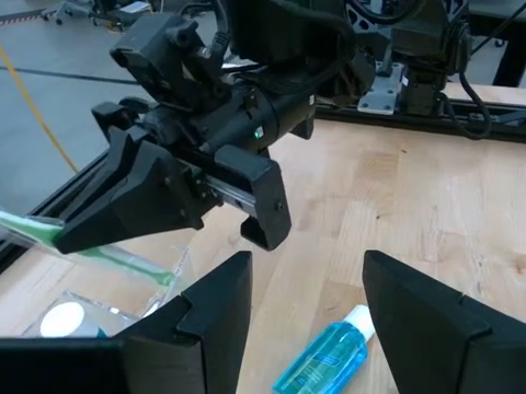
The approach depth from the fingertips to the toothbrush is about 6.4 cm.
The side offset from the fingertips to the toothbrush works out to 13.5 cm to the left.
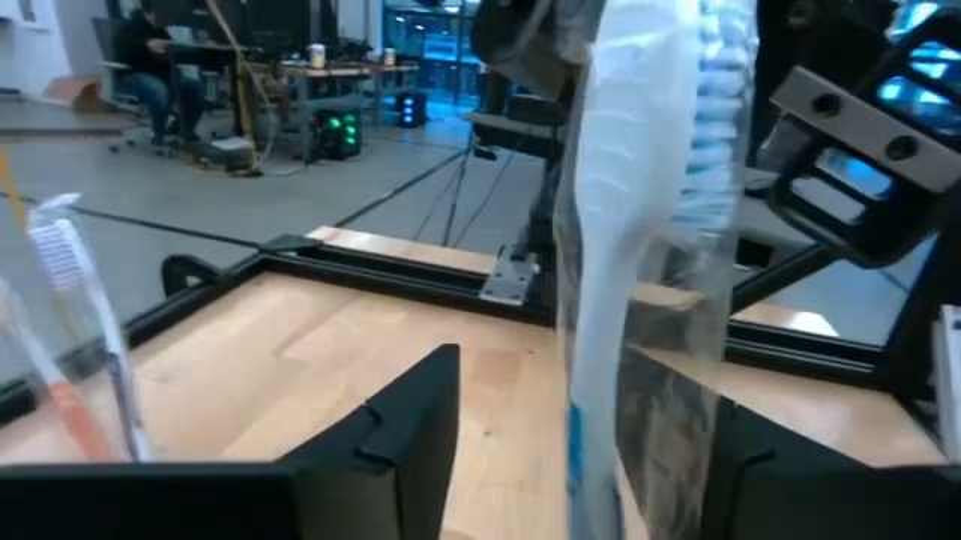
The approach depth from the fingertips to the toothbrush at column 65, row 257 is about 10.8 cm.
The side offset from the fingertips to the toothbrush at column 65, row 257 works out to 19.8 cm to the left.
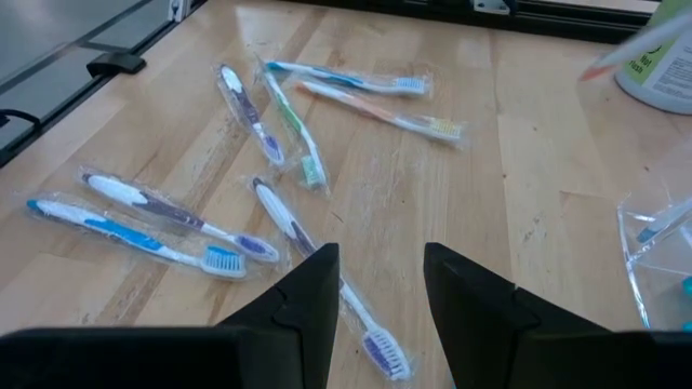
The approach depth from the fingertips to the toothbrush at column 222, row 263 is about 10.3 cm.
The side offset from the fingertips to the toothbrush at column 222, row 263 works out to 9.3 cm to the left.
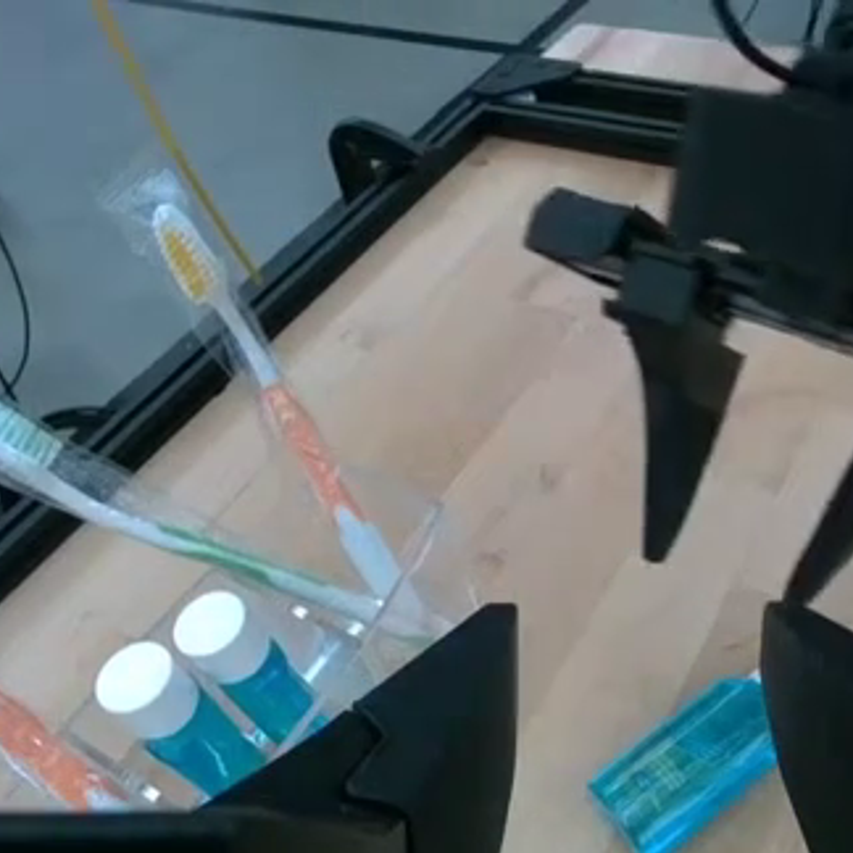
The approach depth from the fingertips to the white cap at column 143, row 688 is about 10.7 cm.
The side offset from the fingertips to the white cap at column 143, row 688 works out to 12.7 cm to the left.
